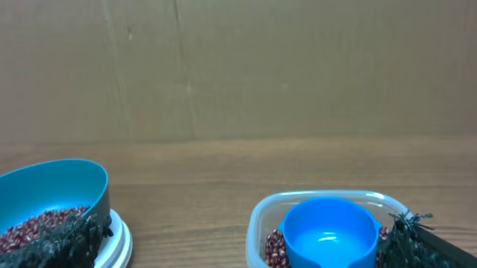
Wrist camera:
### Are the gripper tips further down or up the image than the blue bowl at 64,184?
The gripper tips are further down in the image.

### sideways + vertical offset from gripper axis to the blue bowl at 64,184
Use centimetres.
Aligning the claw with the blue bowl at 64,184 in gripper coordinates takes 23.7 cm left and 15.8 cm down.

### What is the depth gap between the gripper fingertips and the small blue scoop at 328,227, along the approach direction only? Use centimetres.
17.3 cm in the pointing direction.

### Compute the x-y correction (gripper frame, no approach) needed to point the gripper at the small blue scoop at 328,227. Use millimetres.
In the gripper frame, pointing the fingers straight at the small blue scoop at 328,227 calls for a shift of 88 mm right and 162 mm down.

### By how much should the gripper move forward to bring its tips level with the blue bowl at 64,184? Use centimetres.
24.2 cm along the approach axis.

